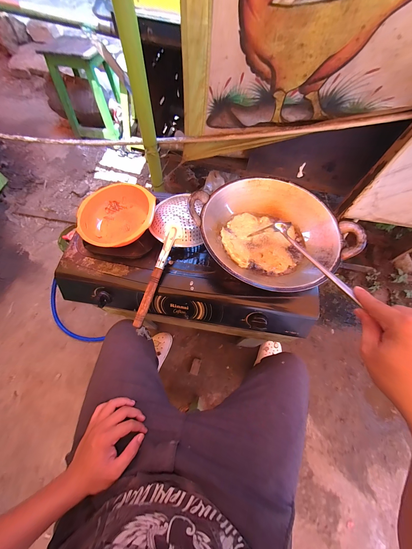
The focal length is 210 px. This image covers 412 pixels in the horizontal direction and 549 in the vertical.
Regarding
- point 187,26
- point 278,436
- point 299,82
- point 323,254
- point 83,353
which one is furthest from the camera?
point 83,353

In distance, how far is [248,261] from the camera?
501 millimetres

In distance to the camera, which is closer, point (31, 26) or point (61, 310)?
point (61, 310)

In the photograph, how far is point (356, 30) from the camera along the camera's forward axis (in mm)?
517

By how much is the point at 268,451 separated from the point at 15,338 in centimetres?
122.3

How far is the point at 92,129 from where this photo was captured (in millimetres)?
1370

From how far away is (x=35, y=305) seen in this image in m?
1.11

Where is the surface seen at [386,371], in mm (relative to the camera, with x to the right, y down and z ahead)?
(188, 101, 216)

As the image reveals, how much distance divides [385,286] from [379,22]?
1138mm

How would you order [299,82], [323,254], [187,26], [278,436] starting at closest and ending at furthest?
1. [278,436]
2. [323,254]
3. [187,26]
4. [299,82]

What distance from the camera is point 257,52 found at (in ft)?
1.92

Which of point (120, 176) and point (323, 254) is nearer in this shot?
point (323, 254)

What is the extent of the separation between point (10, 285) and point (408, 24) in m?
1.80

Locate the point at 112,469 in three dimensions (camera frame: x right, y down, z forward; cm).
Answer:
(-15.6, 32.6, 34.7)

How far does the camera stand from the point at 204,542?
268 millimetres

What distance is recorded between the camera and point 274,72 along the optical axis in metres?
0.62

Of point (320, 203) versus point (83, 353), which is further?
point (83, 353)

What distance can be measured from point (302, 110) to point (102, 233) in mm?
779

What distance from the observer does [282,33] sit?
1.785 ft

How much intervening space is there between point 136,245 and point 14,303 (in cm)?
97.8

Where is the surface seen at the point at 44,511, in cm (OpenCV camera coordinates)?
(-24.0, 35.1, 30.8)

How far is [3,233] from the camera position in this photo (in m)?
1.22

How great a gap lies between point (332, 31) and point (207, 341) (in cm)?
113.9
